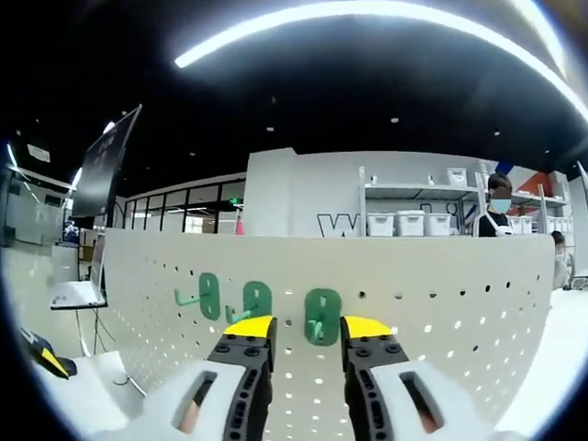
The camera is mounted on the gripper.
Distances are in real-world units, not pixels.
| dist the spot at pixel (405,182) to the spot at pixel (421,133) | 0.8 m |
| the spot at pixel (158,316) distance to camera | 0.2 m |
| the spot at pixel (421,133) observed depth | 2.1 m |
